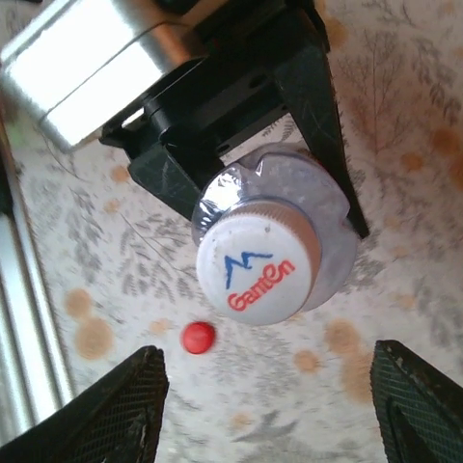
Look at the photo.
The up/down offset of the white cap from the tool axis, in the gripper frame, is 0.9 in up.
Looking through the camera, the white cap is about 3.7 in away.
